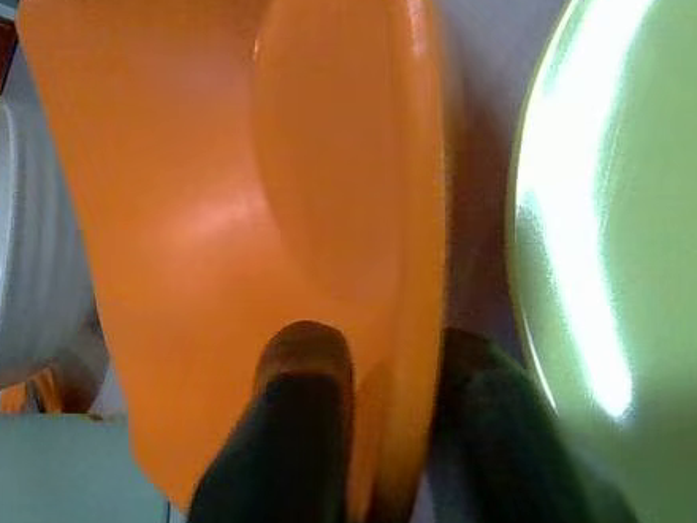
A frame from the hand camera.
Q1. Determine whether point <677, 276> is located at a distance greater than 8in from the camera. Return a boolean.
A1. false

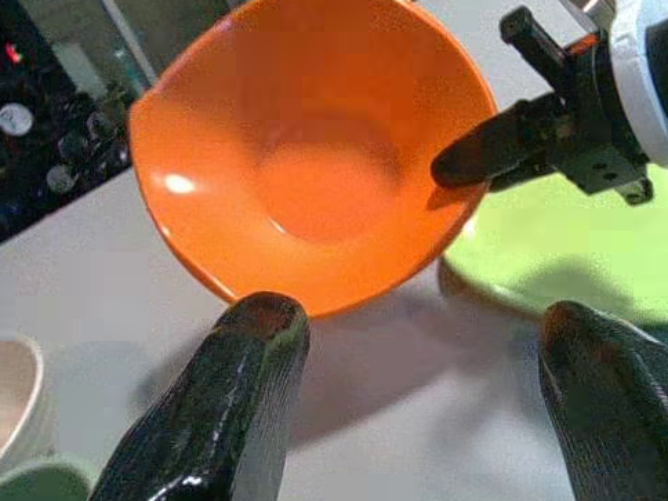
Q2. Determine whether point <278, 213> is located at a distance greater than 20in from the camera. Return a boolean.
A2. false

